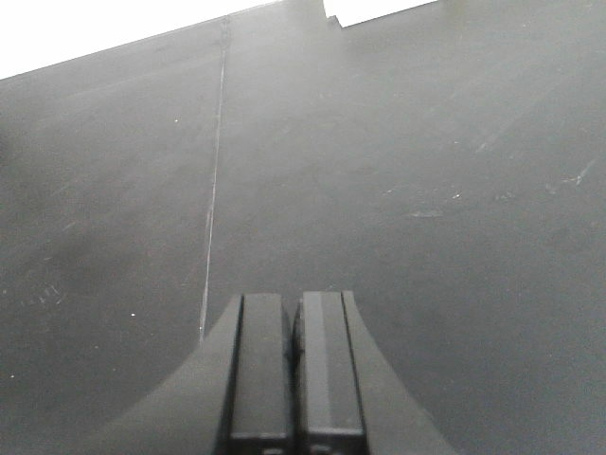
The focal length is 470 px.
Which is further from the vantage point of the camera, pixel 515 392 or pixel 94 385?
pixel 94 385

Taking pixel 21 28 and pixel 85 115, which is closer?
pixel 85 115

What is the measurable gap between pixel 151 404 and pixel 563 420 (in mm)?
194

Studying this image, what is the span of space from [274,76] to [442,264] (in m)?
0.338

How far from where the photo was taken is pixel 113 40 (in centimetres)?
78.1

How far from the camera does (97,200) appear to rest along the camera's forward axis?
1.392 ft

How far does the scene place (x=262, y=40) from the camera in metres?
0.634

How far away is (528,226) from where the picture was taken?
280mm

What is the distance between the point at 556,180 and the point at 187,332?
251 mm

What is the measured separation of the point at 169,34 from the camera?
751 millimetres

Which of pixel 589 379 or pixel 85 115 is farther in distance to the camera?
pixel 85 115

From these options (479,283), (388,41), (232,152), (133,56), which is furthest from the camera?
(133,56)

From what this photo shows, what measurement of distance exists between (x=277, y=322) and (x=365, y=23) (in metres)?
0.564

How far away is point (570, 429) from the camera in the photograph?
0.194 meters

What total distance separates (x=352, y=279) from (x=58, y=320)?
200 millimetres

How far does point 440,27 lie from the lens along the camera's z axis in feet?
1.720

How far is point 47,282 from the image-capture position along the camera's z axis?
0.352 metres

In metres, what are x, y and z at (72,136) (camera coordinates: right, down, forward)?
(-0.255, -0.082, 0.545)

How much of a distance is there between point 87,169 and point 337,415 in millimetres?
460

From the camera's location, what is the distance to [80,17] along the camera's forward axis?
75.2 centimetres

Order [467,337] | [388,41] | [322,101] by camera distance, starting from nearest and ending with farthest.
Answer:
[467,337] < [322,101] < [388,41]

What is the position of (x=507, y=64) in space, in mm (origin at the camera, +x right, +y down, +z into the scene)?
(196, -129, 427)

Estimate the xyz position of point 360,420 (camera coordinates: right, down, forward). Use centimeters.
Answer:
(1.0, 3.2, 7.2)
